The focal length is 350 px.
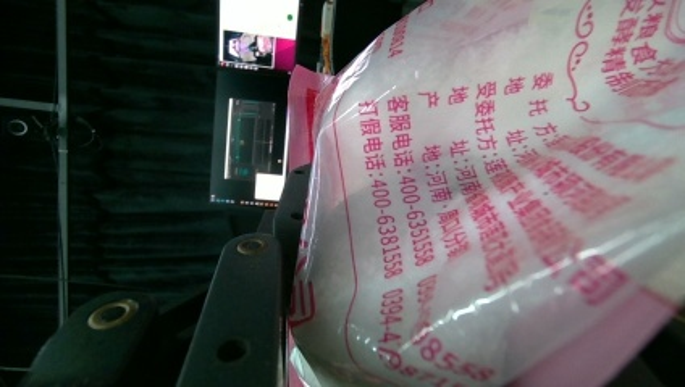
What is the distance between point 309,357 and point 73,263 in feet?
8.383

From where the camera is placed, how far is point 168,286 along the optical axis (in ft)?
6.793

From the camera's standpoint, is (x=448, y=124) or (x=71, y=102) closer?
(x=448, y=124)

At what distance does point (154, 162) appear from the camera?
77.11 inches

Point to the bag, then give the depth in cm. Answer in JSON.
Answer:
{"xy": [501, 200], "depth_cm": 7.5}

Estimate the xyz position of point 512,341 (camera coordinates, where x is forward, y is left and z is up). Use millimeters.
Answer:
(60, -29, -25)

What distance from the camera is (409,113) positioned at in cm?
9.7

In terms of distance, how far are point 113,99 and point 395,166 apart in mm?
2266

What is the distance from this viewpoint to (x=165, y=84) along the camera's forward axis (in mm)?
1901

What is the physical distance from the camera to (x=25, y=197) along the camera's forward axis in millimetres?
1978

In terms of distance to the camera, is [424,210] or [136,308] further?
[424,210]

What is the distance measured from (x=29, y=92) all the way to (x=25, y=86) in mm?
38

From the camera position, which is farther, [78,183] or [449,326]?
[78,183]

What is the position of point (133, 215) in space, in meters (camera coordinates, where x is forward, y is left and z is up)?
(2.006, 1.204, -0.123)

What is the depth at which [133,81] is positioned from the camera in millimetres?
1891

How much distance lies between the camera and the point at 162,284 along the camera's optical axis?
2.069 metres

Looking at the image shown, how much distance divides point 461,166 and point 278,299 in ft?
0.178

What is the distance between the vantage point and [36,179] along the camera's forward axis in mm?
1964
